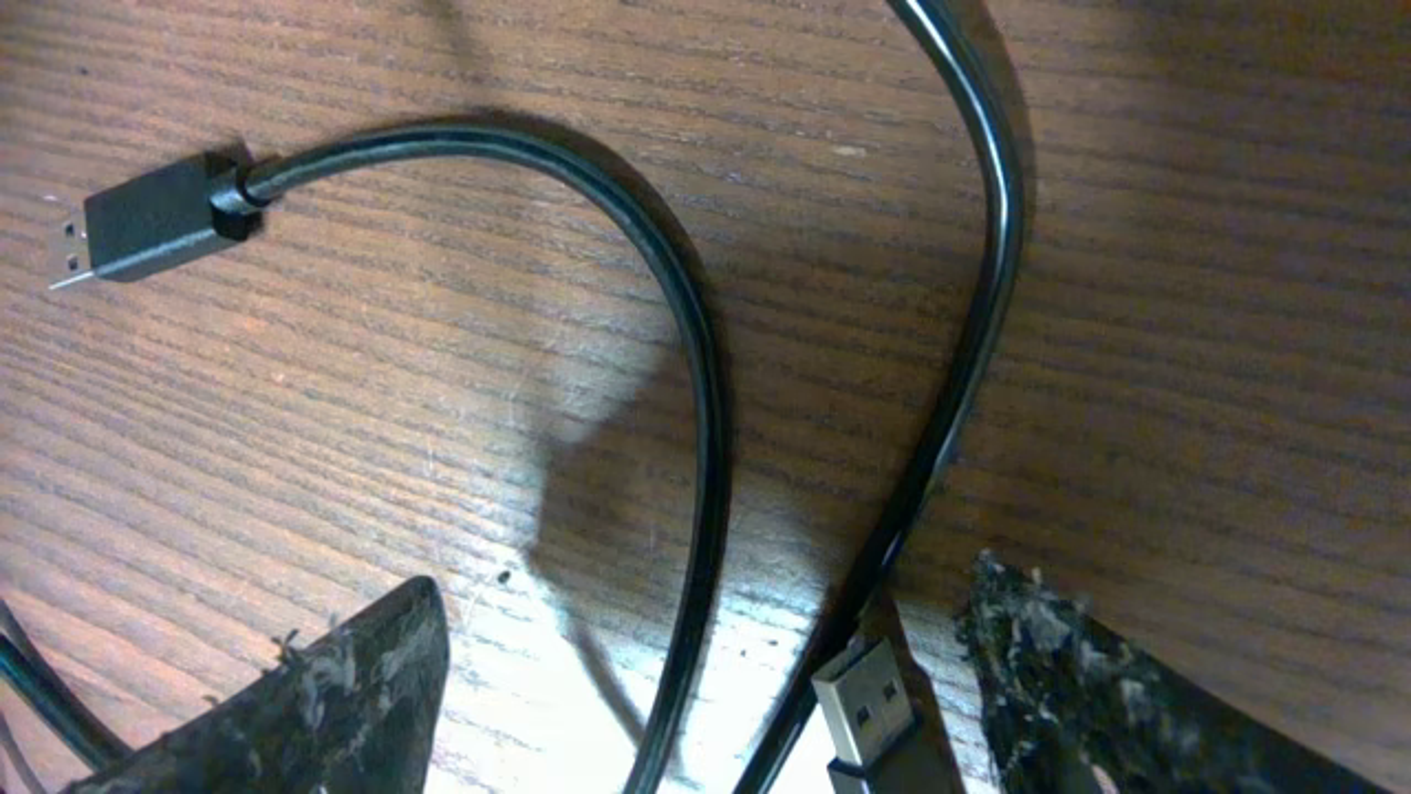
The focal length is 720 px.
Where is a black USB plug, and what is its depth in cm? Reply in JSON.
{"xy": [173, 217], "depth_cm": 11.3}
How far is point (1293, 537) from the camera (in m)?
0.085
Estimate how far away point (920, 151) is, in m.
0.090
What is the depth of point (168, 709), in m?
0.142
